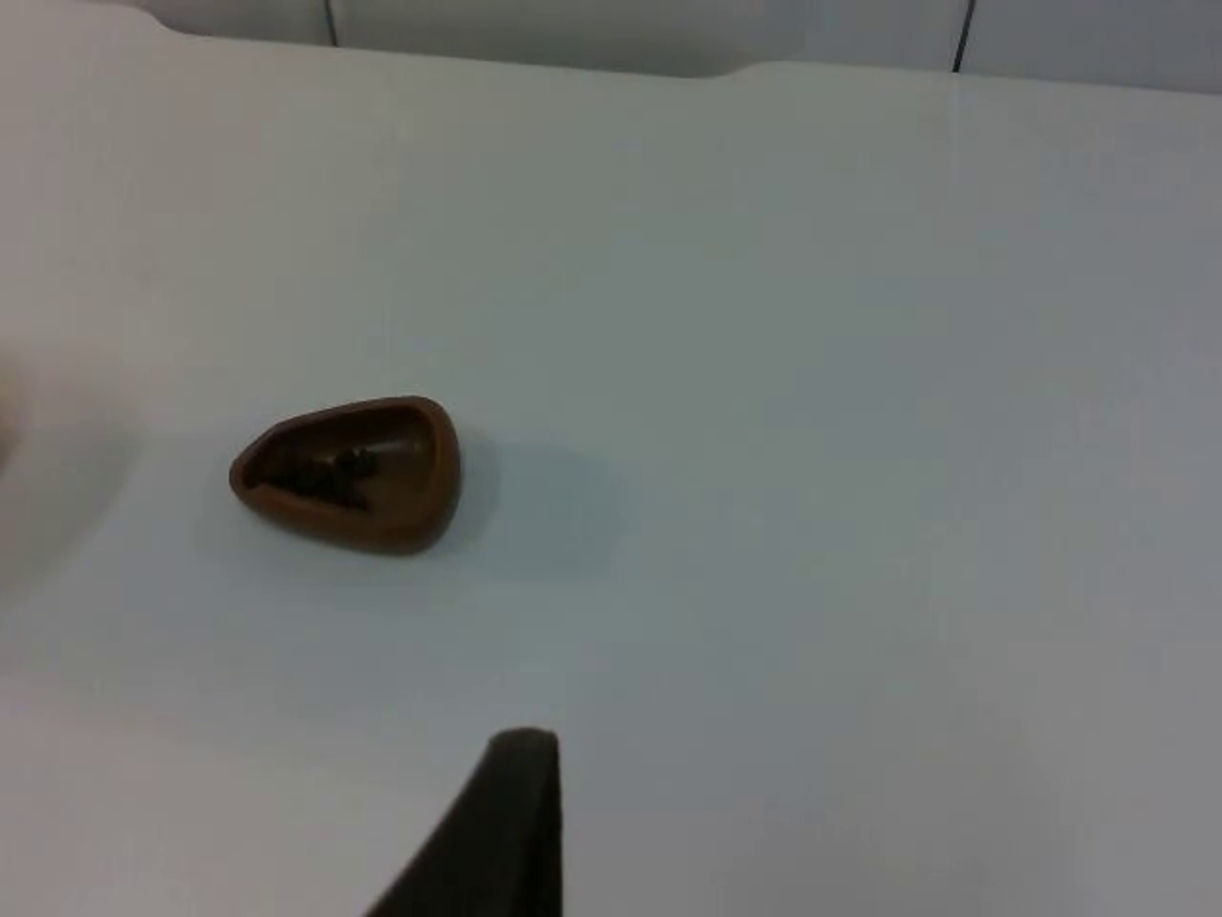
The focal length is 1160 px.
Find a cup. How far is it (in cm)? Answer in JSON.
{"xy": [419, 478], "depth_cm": 50.1}
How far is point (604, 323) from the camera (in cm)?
57.5
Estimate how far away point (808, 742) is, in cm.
42.7
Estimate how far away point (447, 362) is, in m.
0.559
